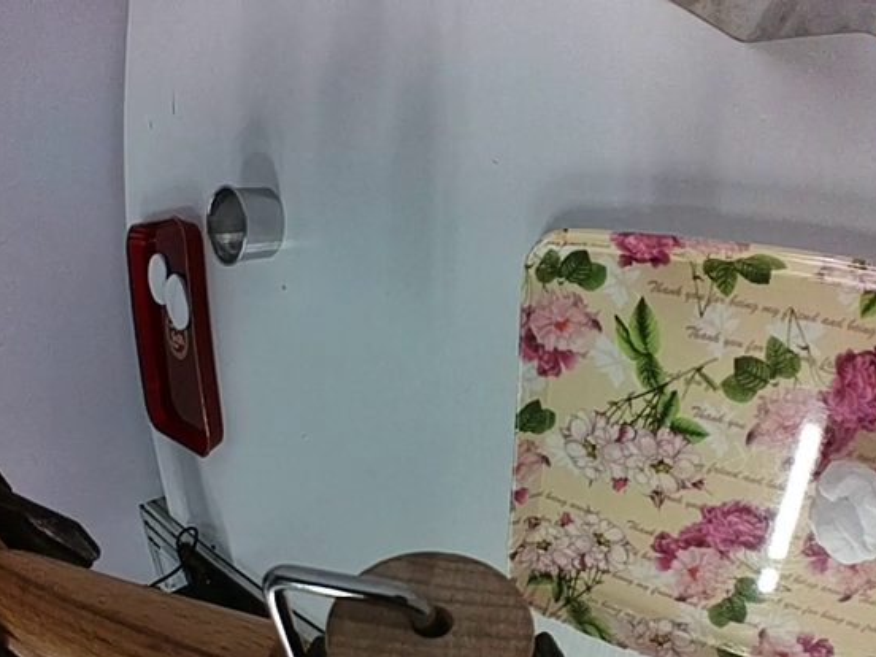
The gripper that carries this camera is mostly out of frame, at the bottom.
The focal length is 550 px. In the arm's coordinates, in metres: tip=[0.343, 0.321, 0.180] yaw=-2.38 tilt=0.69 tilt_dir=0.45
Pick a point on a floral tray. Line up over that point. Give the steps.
Floral tray: pixel (700, 373)
Spot straight below the gripper: (452, 655)
Error right in the image ≈ 0.002 m
Error up in the image ≈ 0.018 m
Image right, in the arm's axes = (cos(yaw), sin(yaw)) = (cos(-2.38), sin(-2.38)) = (-0.724, -0.690)
Image up, in the arm's axes = (-sin(yaw), cos(yaw)) = (0.690, -0.724)
Move = error right × image right + error up × image up = 0.002 × (-0.724, -0.690) + 0.018 × (0.690, -0.724) = (0.011, -0.014) m
Goal = tip + move = (0.343, 0.321) + (0.011, -0.014) = (0.354, 0.307) m
Length of the move = √(0.011² + (-0.014)²) = 0.018 m
Already lined up (within 0.02 m)? 0.018 < 0.02, so yes
